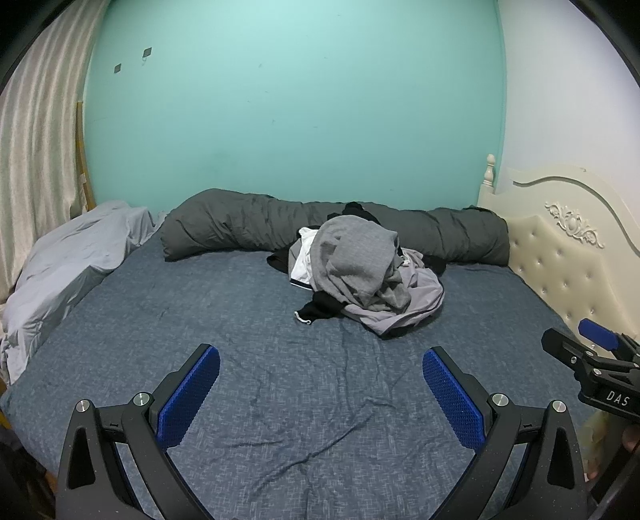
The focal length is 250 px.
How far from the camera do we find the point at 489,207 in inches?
47.43

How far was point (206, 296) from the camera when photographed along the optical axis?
77.7 centimetres

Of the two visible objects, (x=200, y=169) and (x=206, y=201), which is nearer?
(x=206, y=201)

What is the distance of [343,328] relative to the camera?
709mm

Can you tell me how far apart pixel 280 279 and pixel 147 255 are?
0.680m

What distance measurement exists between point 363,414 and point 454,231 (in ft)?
3.125

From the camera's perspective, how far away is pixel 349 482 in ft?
1.092

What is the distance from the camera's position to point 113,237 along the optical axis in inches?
35.61

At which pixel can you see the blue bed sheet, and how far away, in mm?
(200,304), 736 mm

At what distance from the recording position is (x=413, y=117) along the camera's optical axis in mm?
1080

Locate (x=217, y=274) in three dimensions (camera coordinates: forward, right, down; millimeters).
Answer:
(896, -399, 4)

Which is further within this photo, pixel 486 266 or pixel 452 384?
pixel 486 266

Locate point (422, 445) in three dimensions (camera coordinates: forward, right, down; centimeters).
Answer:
(39.8, 21.5, 36.3)

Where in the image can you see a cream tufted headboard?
(560, 256)

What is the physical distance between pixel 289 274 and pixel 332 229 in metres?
0.234

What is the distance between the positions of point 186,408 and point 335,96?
136.2 centimetres

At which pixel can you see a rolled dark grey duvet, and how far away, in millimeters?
[240, 228], 996 millimeters

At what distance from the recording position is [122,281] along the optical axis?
30.16 inches

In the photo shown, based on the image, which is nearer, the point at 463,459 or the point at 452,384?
the point at 452,384

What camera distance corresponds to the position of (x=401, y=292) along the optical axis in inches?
29.49
